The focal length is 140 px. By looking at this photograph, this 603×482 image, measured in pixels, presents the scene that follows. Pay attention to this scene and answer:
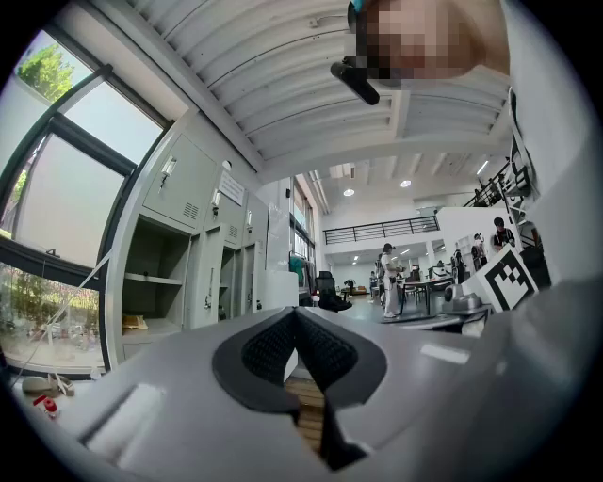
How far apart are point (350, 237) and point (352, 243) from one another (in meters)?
0.253

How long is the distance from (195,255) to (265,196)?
69.39 inches

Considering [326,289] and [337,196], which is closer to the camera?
[326,289]

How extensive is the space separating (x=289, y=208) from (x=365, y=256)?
4.089 metres

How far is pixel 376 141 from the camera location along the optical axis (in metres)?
1.381

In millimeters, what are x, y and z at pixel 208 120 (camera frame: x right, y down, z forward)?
(-947, -1245, 1066)

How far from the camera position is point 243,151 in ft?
5.005

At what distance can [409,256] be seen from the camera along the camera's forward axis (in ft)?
15.934

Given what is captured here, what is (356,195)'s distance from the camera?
565.5 cm

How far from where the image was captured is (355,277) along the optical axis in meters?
5.420

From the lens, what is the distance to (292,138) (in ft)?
5.308

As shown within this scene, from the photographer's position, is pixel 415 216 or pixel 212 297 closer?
pixel 212 297

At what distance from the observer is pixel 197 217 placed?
22.60 inches

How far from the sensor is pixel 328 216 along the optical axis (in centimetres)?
614.6

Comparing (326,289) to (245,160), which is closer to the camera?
(245,160)

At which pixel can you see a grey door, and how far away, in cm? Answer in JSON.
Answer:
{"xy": [203, 281], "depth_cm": 41.0}

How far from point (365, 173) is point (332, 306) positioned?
16.005ft

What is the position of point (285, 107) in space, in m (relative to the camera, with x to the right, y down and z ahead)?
(-0.148, -1.427, 1.210)
